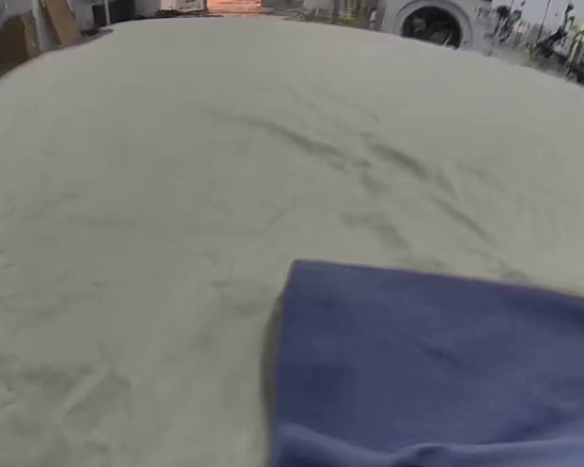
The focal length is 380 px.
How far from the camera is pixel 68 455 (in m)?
0.119

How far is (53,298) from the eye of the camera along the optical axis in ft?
0.591

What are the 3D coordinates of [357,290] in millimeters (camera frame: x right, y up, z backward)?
(32, -28, -183)

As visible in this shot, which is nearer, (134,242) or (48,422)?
(48,422)

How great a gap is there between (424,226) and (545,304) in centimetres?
9.4

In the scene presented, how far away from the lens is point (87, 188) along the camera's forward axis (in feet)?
0.854

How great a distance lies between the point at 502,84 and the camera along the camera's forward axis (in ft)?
2.087

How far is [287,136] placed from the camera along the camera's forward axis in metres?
0.329

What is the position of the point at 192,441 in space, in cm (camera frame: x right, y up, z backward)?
(-4.1, -7.8, -12.8)

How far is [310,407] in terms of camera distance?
14.1 cm

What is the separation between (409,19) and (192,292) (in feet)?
7.314

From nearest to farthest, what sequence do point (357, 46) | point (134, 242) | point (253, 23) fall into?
point (134, 242), point (357, 46), point (253, 23)

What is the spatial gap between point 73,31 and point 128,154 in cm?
579.4

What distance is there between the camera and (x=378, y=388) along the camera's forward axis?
0.149 m

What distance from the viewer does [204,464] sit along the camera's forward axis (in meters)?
0.122

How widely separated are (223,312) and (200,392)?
4.3 centimetres

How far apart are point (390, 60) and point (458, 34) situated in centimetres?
170.4

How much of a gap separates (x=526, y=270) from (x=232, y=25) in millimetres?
862

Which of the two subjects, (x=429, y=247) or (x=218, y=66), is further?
(x=218, y=66)

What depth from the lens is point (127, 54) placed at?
599 mm

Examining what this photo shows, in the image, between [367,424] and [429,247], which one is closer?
[367,424]

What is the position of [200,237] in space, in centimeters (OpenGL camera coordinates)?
(-5.3, -0.1, -21.9)

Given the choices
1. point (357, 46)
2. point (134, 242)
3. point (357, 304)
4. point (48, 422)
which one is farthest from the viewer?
point (357, 46)
